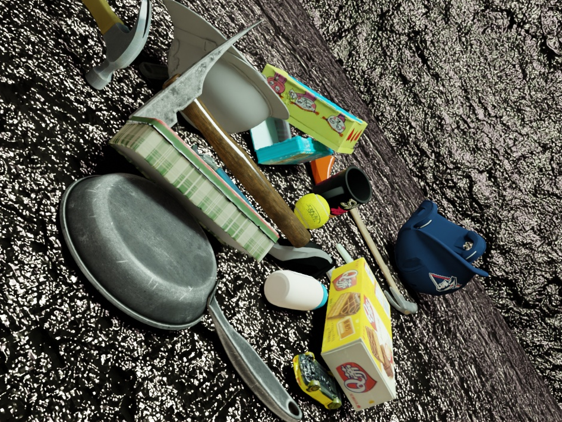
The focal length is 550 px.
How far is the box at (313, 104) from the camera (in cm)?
110.2
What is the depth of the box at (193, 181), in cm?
63.5
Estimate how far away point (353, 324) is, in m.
0.789
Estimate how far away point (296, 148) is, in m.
1.048
